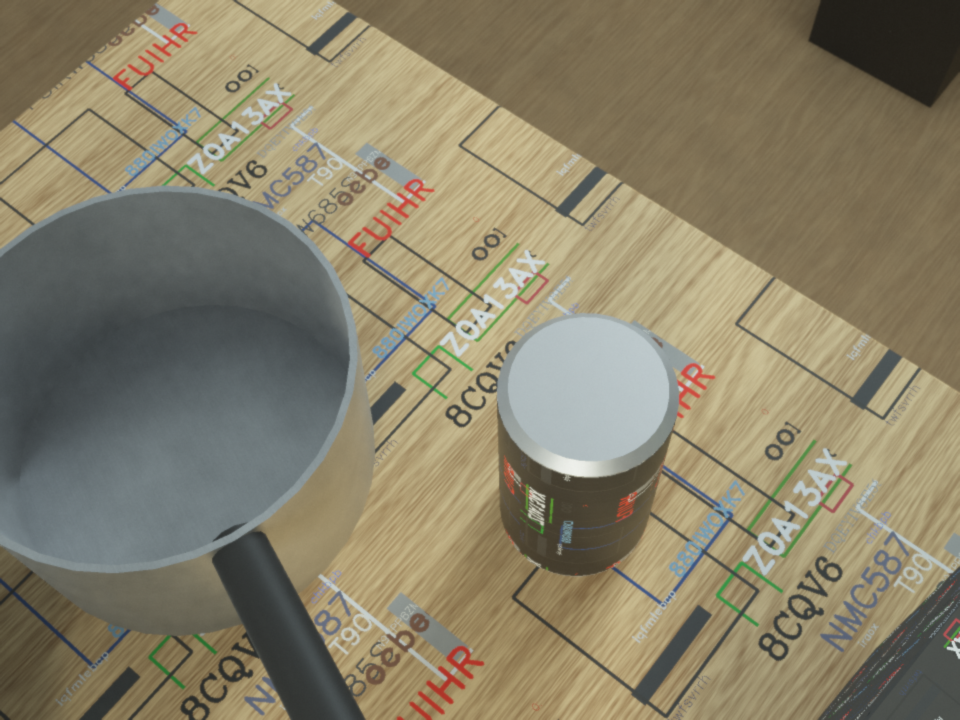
* **depth of the can seen at x=582, y=440:** 0.435 metres
* **point x=346, y=461 / the can seen at x=582, y=440 distance:** 0.108 metres
* **direct distance point x=189, y=483–the pot seen at x=184, y=422:** 0.031 metres
